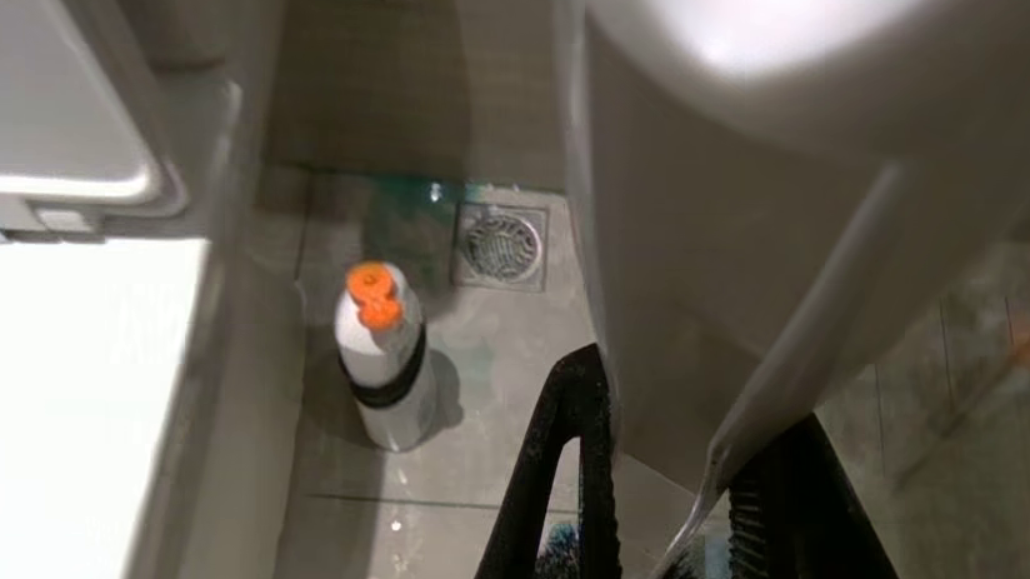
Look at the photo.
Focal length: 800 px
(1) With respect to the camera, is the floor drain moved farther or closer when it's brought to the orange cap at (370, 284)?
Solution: closer
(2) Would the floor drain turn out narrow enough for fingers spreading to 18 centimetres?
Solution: yes
